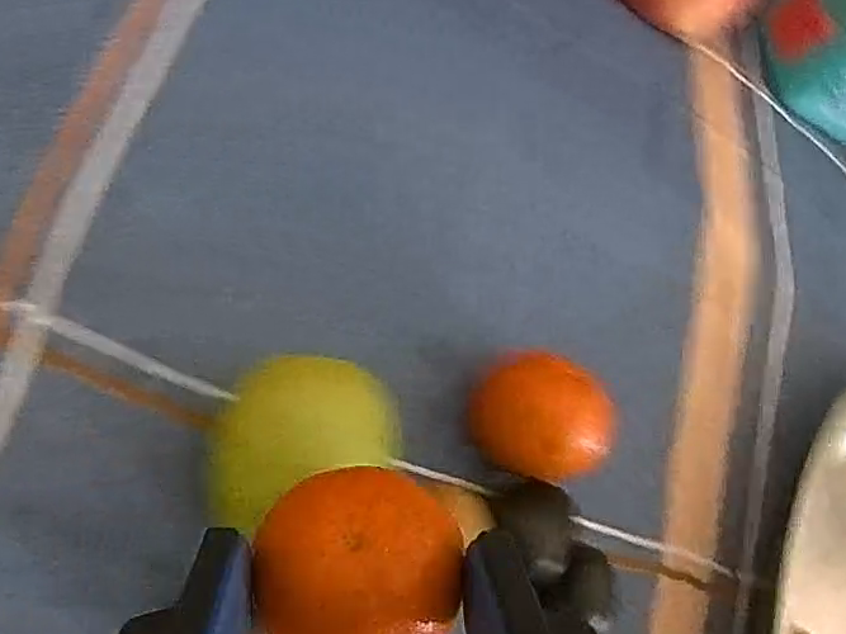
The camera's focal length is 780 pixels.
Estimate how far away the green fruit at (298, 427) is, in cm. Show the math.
True size ≈ 4.3 cm
Endpoints: (204, 477), (382, 384)
Apparent size = sqrt((382 - 204)^2 + (477 - 384)^2) = 201 px
Depth = focal length * true size / apparent size = 780 * 4.3 / 201 = 16.7 cm
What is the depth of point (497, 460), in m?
0.199
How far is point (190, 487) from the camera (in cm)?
17.6
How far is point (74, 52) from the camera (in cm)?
19.4
